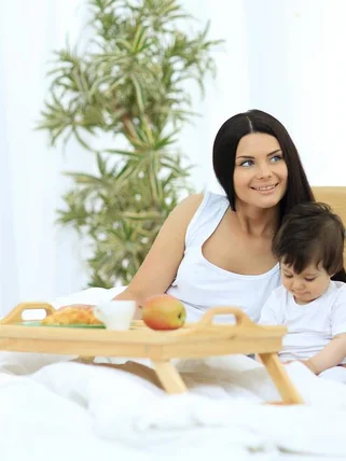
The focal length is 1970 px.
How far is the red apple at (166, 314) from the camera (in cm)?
354.1
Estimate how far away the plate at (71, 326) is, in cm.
372.4
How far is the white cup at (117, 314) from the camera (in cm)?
359.7
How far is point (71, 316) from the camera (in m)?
3.706
